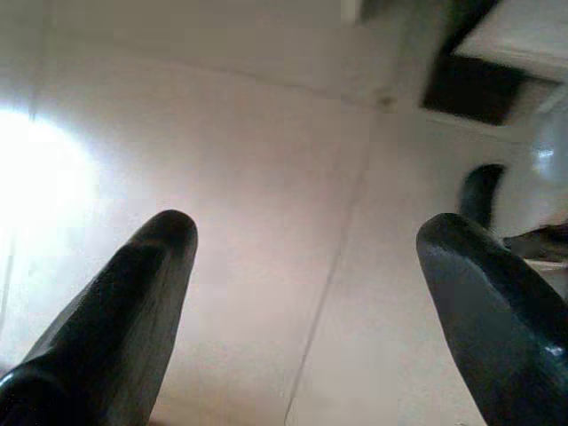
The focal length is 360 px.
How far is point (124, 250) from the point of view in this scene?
0.076 meters

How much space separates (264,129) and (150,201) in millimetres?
223

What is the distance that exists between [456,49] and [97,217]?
23.69 inches

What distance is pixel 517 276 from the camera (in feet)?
0.224

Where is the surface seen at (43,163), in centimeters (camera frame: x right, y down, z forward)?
(-41.7, -8.4, 61.7)

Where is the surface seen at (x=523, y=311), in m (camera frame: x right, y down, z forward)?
(0.041, 0.017, 0.062)

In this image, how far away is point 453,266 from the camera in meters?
0.083

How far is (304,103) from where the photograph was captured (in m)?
0.529

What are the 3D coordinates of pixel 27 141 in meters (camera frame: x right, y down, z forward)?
(-0.444, -0.122, 0.617)

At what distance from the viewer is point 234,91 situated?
0.544 meters

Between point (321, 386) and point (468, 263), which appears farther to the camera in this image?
point (321, 386)

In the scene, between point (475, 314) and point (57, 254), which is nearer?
point (475, 314)

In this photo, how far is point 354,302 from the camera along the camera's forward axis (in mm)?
563

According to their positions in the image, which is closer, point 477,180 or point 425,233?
point 425,233

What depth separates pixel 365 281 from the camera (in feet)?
1.821

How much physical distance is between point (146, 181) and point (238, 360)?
1.093 ft

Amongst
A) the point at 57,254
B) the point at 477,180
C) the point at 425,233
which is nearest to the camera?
the point at 425,233

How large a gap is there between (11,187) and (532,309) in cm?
78.2

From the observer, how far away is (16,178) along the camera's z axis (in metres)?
0.630

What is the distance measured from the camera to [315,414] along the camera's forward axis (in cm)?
59.6

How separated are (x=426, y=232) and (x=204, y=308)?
553mm

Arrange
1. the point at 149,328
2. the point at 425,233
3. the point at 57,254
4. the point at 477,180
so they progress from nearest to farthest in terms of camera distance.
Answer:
1. the point at 149,328
2. the point at 425,233
3. the point at 477,180
4. the point at 57,254

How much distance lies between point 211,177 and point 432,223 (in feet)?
1.639
